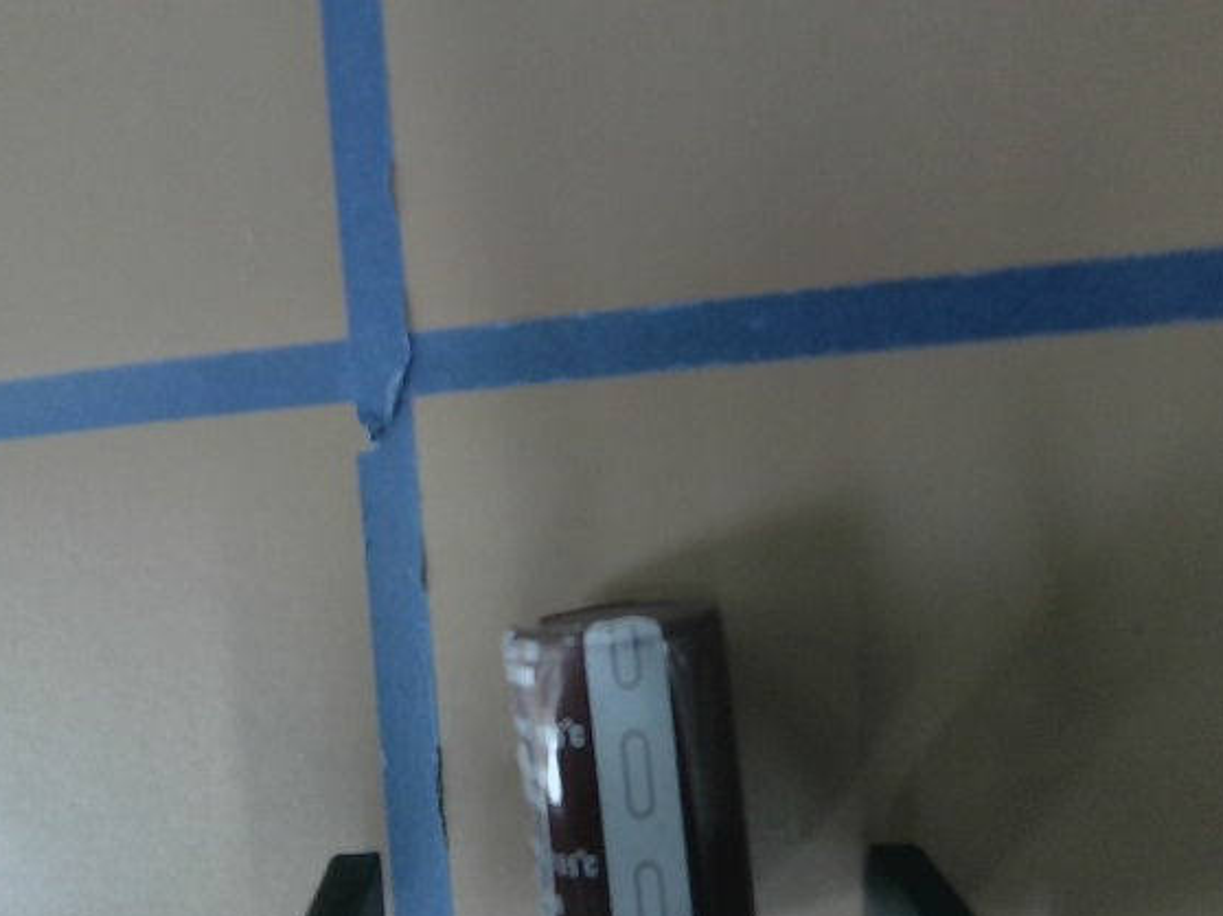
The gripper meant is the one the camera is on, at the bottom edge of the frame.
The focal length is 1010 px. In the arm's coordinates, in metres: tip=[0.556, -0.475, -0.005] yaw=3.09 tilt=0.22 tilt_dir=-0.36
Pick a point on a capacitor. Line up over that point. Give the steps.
Capacitor: pixel (625, 814)
Spot straight below the gripper: (619, 893)
Offset right in the picture ≈ 0.006 m
Offset up in the picture ≈ 0.024 m
Picture right, in the arm's axes = (cos(yaw), sin(yaw)) = (cos(3.09), sin(3.09)) = (-0.999, 0.052)
Picture up, in the arm's axes = (-sin(yaw), cos(yaw)) = (-0.052, -0.999)
Move = offset right * picture right + offset up * picture up = 0.006 * (-0.999, 0.052) + 0.024 * (-0.052, -0.999) = (-0.007, -0.024) m
New position = tip + move = (0.556, -0.475) + (-0.007, -0.024) = (0.549, -0.499) m
Distance to move = sqrt((-0.007)^2 + (-0.024)^2) = 0.025 m
Lined up before the move (within 0.02 m)? 0.025 >= 0.02, so no
